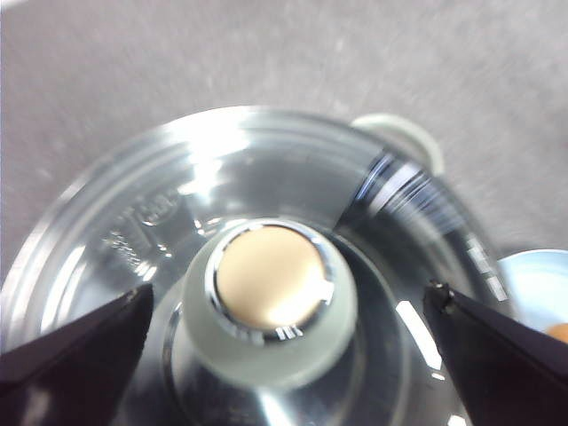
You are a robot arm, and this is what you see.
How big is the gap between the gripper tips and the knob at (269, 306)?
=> Roughly 1.5 cm.
